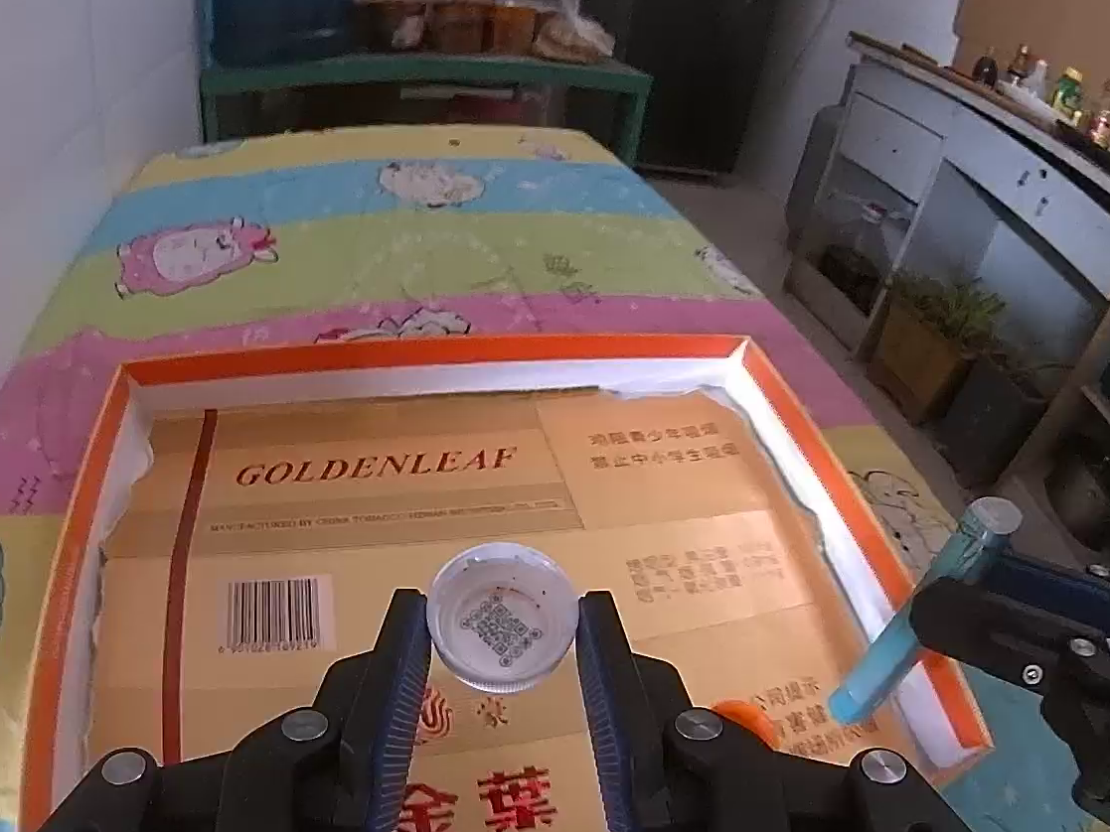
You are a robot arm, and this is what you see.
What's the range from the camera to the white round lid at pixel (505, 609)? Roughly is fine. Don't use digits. twelve centimetres
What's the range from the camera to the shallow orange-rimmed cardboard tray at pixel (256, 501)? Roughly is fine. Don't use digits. twenty-two centimetres
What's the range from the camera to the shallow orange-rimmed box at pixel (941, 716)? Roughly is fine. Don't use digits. seventeen centimetres
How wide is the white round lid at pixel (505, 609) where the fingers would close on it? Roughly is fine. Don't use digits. three centimetres
